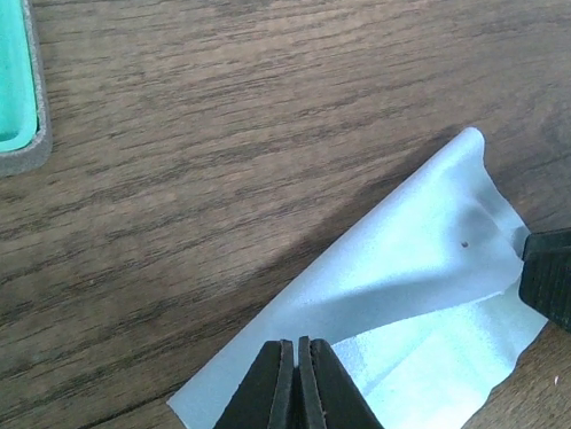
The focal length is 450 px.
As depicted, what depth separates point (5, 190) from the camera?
4.96 inches

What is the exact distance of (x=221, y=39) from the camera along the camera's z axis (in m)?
0.158

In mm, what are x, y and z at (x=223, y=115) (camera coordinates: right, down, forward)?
(-21, -33, 151)

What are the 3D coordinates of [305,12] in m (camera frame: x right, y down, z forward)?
(0.008, -0.078, 0.171)

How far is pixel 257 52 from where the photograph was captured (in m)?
0.161

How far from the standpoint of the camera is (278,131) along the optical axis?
0.155 m

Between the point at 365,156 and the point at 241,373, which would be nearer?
the point at 241,373

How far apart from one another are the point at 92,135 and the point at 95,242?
3.3 centimetres

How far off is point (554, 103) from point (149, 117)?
176 millimetres

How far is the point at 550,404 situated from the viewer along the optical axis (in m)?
0.160

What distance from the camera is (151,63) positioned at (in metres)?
0.148

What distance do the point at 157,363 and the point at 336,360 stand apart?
0.215 feet

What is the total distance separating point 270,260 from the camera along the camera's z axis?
143mm

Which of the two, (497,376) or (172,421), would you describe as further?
(497,376)

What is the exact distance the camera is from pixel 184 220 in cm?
13.9

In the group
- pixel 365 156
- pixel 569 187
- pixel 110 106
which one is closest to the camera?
pixel 110 106

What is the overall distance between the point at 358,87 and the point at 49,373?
13.7cm

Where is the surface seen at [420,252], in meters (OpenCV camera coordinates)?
(0.045, 0.013, 0.151)

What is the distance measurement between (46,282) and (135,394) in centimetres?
3.9

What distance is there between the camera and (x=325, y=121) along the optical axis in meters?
0.162

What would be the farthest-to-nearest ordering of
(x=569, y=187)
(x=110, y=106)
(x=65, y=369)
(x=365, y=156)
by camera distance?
(x=569, y=187) > (x=365, y=156) > (x=110, y=106) > (x=65, y=369)

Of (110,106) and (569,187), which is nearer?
(110,106)
